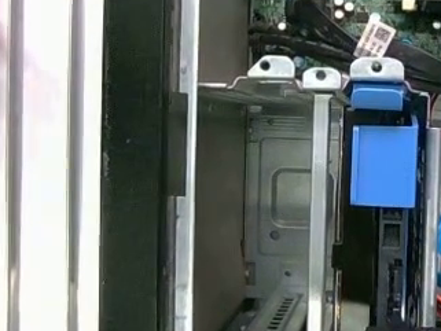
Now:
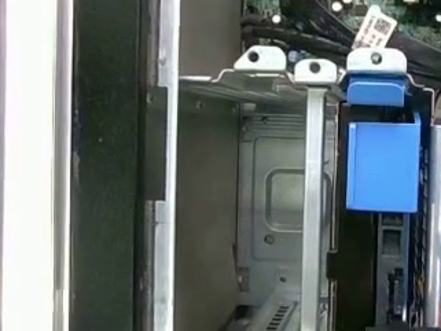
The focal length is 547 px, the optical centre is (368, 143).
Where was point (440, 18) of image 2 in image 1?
[437, 25]
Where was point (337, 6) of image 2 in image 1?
[339, 13]
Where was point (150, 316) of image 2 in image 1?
[172, 301]
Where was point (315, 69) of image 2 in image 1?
[321, 76]
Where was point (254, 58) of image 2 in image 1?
[266, 66]
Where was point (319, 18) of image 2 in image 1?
[323, 26]
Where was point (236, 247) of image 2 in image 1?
[243, 243]
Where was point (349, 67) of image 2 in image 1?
[352, 75]
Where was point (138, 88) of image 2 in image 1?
[161, 94]
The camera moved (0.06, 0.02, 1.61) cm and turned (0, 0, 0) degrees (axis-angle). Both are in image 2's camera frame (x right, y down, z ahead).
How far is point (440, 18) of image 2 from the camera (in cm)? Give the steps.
Same point in image 1: (437, 25)
Lens distortion: small
Without the rotation = (437, 25) rotated by (0, 0, 0) degrees = (437, 25)
Parallax in y = 25 - 18 = 7 px, too small to triangulate
Depth by eye ~ 29.2 cm
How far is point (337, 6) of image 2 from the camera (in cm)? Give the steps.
Same point in image 1: (339, 13)
Lens distortion: small
Without the rotation = (339, 13) rotated by (0, 0, 0) degrees = (339, 13)
Parallax in y = 13 - 6 = 7 px, too small to triangulate
Depth by eye ~ 29.5 cm
